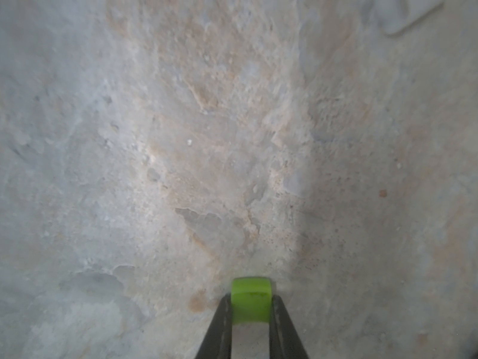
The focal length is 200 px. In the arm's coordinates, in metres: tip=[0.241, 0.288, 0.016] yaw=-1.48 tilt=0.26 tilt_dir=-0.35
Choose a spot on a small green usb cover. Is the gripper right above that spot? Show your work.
Small green usb cover: pixel (251, 289)
Going straight down, the gripper lands at: (250, 305)
Error right in the image ≈ 0.000 m
Error up in the image ≈ 0.012 m
Image right, in the arm's axes = (cos(yaw), sin(yaw)) = (cos(-1.48), sin(-1.48)) = (0.091, -0.996)
Image up, in the arm's axes = (-sin(yaw), cos(yaw)) = (0.996, 0.091)
Move = error right × image right + error up × image up = 0.000 × (0.091, -0.996) + 0.012 × (0.996, 0.091) = (0.012, 0.001) m
New position = tip + move = (0.241, 0.288) + (0.012, 0.001) = (0.253, 0.289) m
Distance to move = √(0.012² + 0.001²) = 0.012 m
Lined up (within 0.02 m)? 0.012 < 0.02, so yes
